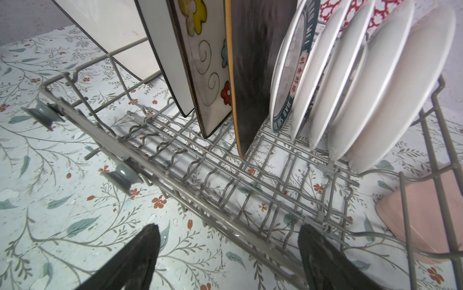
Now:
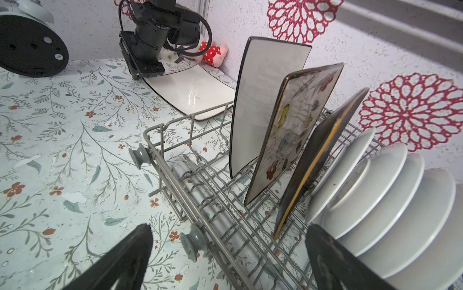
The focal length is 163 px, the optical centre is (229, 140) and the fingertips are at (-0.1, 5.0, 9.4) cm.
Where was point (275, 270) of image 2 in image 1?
[251, 187]
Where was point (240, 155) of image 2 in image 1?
[181, 88]
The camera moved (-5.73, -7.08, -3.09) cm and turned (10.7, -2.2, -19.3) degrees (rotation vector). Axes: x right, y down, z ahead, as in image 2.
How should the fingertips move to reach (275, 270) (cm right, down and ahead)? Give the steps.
Match in image 1: (251, 187)
Lens distortion: small, but non-square pixels can throw off triangulation
Estimated depth: about 23.1 cm
Right of the camera: about 6.5 cm
Down from the camera: about 17.3 cm
From the fingertips = (right, down, depth) - fingertips = (6.5, 17.3, 23.1) - (-0.1, 5.0, 9.4) = (6.6, 12.3, 13.7) cm
Would the fingertips close on that exact spot? no
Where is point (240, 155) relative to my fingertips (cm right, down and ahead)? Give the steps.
Match in image 1: (181, 88)
Lens distortion: small, but non-square pixels can throw off triangulation
Estimated depth: about 30.0 cm
Right of the camera: about 1.9 cm
Down from the camera: about 2.5 cm
From the fingertips = (right, down, depth) - fingertips = (1.9, 2.5, 30.0) - (-0.1, 5.0, 9.4) = (2.0, -2.5, 20.6) cm
Would the fingertips close on that exact spot? no
